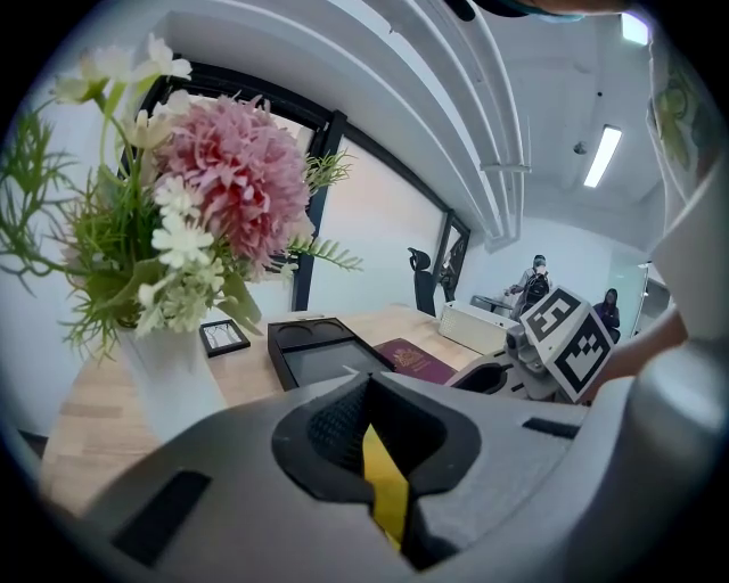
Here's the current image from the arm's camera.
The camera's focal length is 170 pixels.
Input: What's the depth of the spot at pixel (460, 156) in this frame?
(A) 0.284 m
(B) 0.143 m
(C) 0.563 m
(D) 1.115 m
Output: D
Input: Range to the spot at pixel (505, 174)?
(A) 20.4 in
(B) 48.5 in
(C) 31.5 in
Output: B
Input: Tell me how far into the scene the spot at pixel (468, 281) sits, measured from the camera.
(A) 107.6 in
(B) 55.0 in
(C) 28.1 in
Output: A
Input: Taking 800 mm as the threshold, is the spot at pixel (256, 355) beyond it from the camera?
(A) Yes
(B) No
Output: B
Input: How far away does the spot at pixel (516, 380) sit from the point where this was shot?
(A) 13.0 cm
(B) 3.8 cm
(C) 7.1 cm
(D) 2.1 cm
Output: A
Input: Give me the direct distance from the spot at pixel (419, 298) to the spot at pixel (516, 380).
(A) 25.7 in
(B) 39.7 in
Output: B
